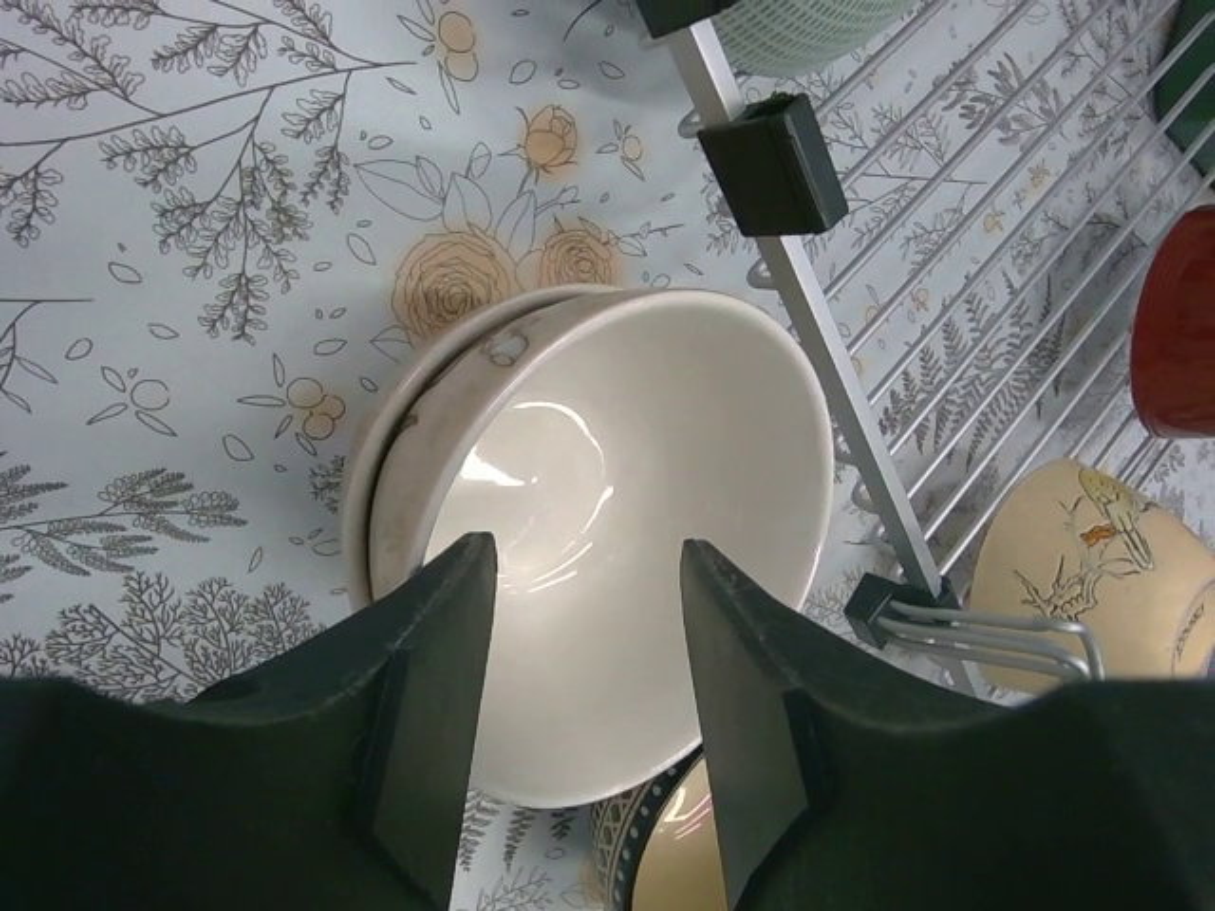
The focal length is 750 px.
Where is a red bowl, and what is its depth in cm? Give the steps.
Position in the image: (1174, 321)
Endpoints: (1173, 228), (1173, 435)
Span in the image = 435 - 228 = 207 px
Physical span ≈ 9.9 cm
Depth = focal length * physical span / span in the image = 750 * 9.9 / 207 = 35.9 cm
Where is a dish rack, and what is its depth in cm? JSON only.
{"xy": [783, 270], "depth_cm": 19.8}
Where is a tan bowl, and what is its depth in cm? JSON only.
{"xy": [1077, 549], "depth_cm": 29.5}
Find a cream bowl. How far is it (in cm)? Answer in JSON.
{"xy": [621, 426], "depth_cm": 20.0}
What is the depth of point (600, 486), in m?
0.21
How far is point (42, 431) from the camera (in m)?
0.17
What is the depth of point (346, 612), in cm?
22.2
